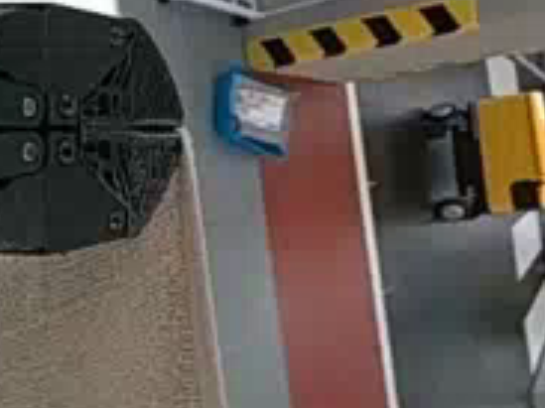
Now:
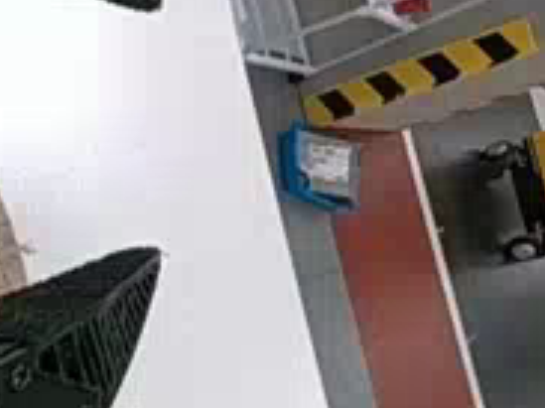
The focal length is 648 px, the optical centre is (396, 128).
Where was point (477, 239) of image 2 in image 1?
[409, 194]
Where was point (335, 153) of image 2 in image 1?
[269, 101]
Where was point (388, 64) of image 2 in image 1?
[333, 20]
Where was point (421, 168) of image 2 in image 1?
[360, 121]
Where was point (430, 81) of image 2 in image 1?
[372, 43]
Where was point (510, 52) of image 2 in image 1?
[452, 25]
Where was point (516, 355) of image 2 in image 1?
[431, 310]
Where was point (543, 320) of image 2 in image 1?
[464, 278]
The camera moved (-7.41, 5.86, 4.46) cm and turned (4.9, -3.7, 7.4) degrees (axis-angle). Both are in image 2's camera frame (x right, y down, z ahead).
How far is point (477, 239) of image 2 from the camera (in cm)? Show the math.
In image 1: (409, 194)
Lens distortion: small
Without the rotation = (409, 194) rotated by (-4.9, 3.7, -7.4) degrees = (463, 246)
Shift in x = 463 − 477 = -14 px
Pixels from centre = 463 − 396 = 67 px
Depth = (focal length × move right − pixels from centre × move ahead) ÷ shift = (648 × (-7.41) − 67 × 4.46) ÷ (-14) = (-4801.68 − 298.82) ÷ (-14) = -5100.5 ÷ (-14) = 364.3 cm
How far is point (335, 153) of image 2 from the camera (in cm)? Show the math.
In image 1: (269, 101)
Lens distortion: small
Without the rotation = (269, 101) rotated by (-4.9, 3.7, -7.4) degrees = (313, 170)
Shift in x = 313 − 335 = -22 px
Pixels from centre = 313 − 396 = -83 px
Depth = (focal length × move right − pixels from centre × move ahead) ÷ shift = (648 × (-7.41) − (-83) × 4.46) ÷ (-22) = (-4801.68 − (-370.18)) ÷ (-22) = -4431.5 ÷ (-22) = 201.4 cm
